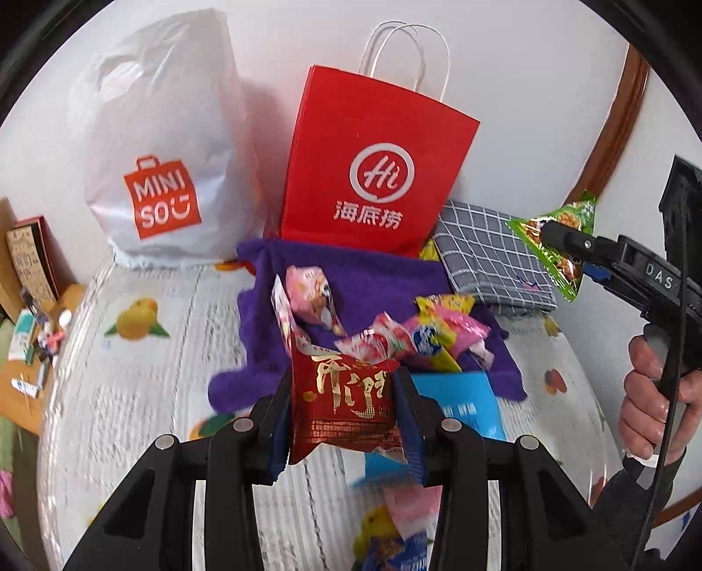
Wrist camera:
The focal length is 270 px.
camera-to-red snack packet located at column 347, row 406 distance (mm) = 98
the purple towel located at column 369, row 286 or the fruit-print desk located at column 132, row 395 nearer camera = fruit-print desk
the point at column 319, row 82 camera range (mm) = 212
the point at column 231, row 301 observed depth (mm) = 308
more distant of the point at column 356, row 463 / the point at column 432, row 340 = point at column 432, row 340
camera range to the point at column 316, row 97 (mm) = 225
